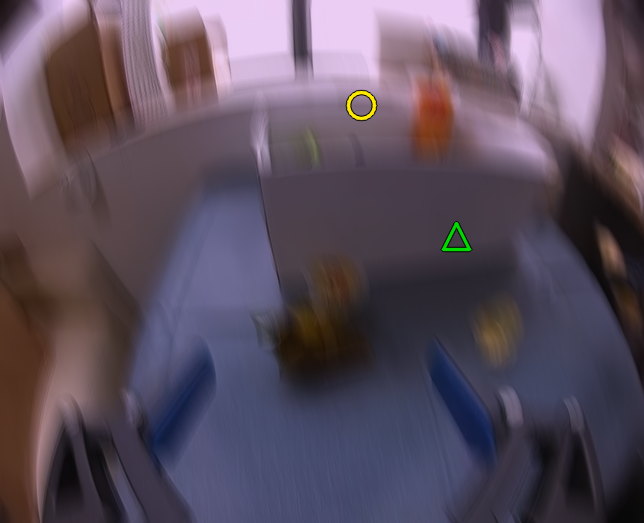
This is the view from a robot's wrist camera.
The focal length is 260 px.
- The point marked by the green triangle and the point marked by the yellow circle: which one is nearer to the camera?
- the point marked by the green triangle
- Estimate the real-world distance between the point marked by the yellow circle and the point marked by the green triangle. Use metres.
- about 0.22 m
